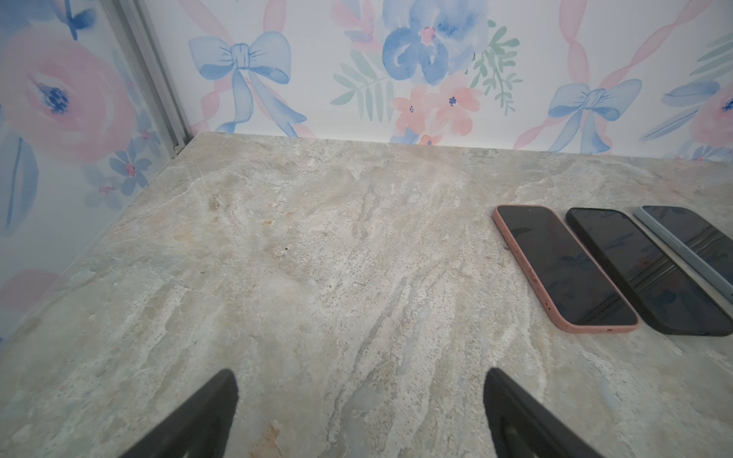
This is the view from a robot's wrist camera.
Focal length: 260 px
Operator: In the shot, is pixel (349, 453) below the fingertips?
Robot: yes
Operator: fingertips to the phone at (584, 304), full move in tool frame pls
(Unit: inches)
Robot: right: 7.8, down: 2.5, forward: 4.3
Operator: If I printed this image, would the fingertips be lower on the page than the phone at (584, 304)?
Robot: yes
